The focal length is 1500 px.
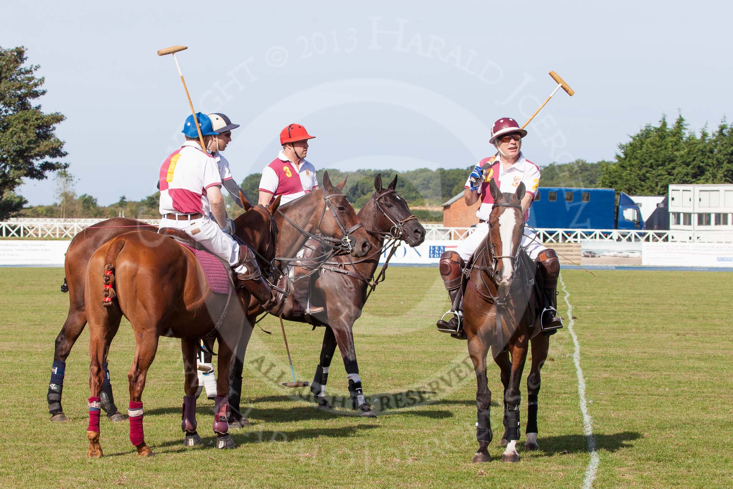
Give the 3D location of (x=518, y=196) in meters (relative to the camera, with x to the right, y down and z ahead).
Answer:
(1.30, -0.41, 12.86)

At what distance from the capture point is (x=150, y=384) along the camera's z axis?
20.4 m

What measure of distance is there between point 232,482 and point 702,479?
12.4ft

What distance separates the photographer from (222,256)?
45.5ft

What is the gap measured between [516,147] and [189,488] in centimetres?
503

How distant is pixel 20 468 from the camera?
12.3 meters

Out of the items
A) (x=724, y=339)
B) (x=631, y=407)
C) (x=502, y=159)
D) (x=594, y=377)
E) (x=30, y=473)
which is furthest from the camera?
(x=724, y=339)

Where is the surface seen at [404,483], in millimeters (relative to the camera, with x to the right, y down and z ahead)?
(302, 1905, 11977)

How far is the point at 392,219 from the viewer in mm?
19016

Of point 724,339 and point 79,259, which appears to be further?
point 724,339

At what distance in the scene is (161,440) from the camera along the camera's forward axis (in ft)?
47.5

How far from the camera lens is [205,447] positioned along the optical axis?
1412cm

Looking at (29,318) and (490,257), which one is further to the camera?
(29,318)

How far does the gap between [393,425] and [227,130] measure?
12.0 ft

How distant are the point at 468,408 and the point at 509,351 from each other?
3.08 metres

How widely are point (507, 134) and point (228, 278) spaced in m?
3.03

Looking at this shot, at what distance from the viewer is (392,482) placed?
12.0m

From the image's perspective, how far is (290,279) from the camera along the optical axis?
17875 millimetres

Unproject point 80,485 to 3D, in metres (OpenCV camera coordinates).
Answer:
(-2.17, 1.83, 11.38)

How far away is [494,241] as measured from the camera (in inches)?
498

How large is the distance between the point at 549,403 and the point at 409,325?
607 inches

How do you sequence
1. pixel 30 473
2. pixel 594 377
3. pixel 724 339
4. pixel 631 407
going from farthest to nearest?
1. pixel 724 339
2. pixel 594 377
3. pixel 631 407
4. pixel 30 473
